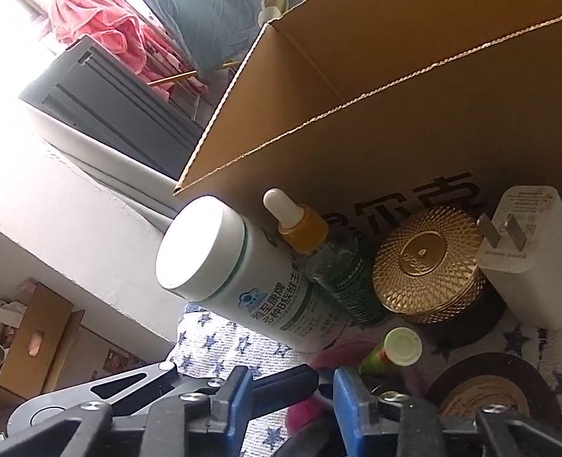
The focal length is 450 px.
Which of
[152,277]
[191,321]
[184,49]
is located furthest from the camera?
[184,49]

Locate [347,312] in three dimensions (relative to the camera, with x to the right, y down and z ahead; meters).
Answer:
(0.038, 0.047, 0.251)

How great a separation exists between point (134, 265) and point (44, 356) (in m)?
0.35

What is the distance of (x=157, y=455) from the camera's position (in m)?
0.07

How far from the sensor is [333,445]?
184 mm

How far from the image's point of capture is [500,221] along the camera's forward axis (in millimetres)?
175

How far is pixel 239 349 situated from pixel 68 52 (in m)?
1.38

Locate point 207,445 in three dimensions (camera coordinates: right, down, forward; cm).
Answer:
(-1.7, 4.7, 9.1)

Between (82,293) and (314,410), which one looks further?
(82,293)

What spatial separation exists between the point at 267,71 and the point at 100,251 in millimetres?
902

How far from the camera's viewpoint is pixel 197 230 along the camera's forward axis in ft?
0.73

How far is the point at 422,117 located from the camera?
0.18 m

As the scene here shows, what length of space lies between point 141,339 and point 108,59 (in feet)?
3.15

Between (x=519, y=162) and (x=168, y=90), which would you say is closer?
(x=519, y=162)

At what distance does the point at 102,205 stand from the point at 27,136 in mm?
287

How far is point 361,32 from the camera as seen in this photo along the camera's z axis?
374 mm

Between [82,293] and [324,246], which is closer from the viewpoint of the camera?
[324,246]

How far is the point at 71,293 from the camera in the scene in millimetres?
1073

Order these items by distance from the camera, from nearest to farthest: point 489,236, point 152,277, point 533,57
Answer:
point 533,57 → point 489,236 → point 152,277

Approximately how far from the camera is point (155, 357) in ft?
4.24

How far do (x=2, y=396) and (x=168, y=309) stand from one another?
0.53 m

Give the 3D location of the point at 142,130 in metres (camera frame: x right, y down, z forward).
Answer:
(-0.461, -0.333, 1.449)

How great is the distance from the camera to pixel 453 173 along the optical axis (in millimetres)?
199
